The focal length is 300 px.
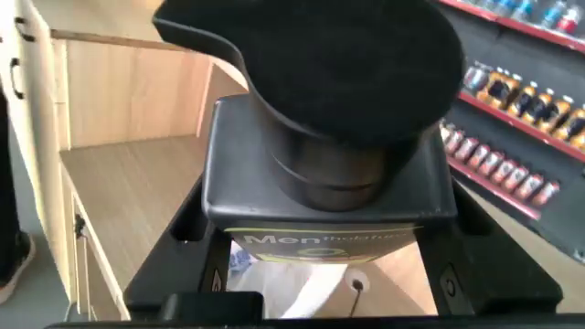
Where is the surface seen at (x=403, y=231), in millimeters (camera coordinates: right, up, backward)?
(31, -19, -82)

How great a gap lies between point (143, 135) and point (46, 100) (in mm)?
204

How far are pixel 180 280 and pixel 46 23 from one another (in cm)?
65.9

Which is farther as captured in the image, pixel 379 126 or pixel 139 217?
pixel 139 217

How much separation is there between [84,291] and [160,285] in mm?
1154

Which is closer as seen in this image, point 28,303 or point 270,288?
point 270,288

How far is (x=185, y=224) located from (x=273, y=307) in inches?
18.78

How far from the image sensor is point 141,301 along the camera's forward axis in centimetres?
6.8

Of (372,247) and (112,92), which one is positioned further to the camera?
(112,92)

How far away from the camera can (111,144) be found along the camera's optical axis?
715 millimetres

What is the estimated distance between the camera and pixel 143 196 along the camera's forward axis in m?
0.625

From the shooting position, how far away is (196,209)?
0.091 m

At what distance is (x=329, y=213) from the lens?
72 millimetres

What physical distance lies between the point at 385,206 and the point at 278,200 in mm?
26

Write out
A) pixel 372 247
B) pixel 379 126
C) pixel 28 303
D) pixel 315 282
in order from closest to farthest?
pixel 379 126 < pixel 372 247 < pixel 315 282 < pixel 28 303

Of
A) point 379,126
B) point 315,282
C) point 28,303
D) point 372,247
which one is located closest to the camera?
point 379,126

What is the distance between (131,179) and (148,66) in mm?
252

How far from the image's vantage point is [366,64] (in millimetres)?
49

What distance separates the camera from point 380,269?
26.43 inches

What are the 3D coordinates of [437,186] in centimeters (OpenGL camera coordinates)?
(3.7, -0.6, -7.5)

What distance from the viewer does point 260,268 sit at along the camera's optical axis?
585 mm

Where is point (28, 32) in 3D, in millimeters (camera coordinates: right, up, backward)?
(-539, 268, -605)

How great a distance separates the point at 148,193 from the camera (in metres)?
0.637
